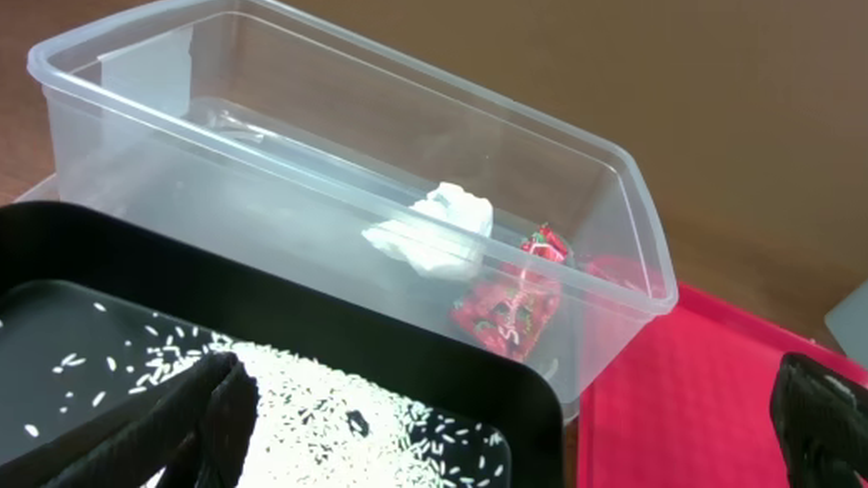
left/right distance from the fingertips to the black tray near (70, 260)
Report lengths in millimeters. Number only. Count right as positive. -211
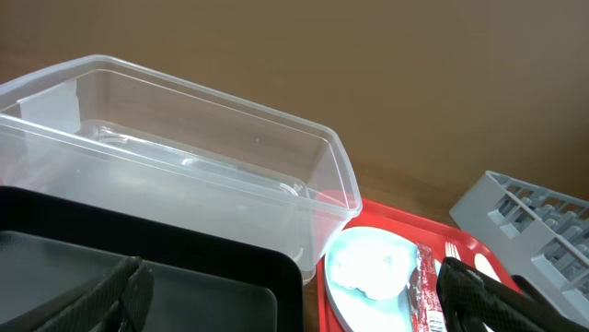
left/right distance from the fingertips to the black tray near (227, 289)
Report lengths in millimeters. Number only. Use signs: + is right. -61
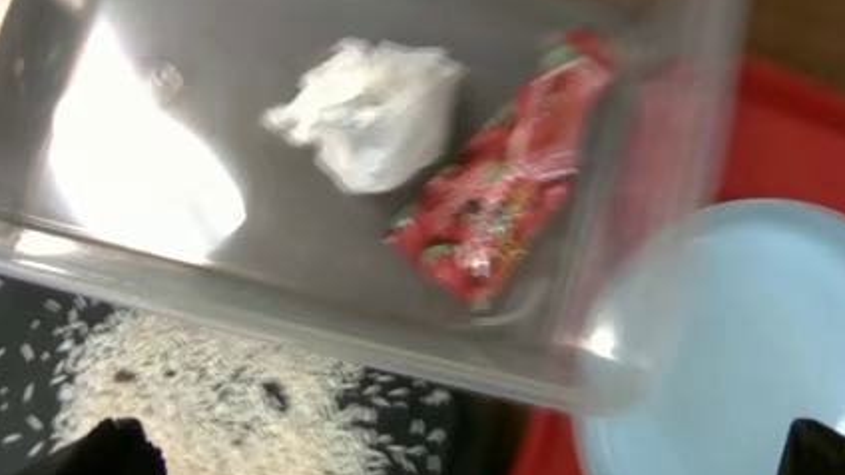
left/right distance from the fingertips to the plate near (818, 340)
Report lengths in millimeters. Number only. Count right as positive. 170
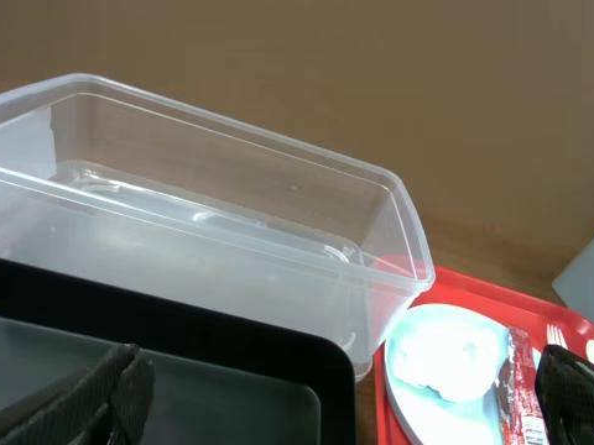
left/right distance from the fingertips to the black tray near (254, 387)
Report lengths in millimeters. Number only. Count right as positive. -61
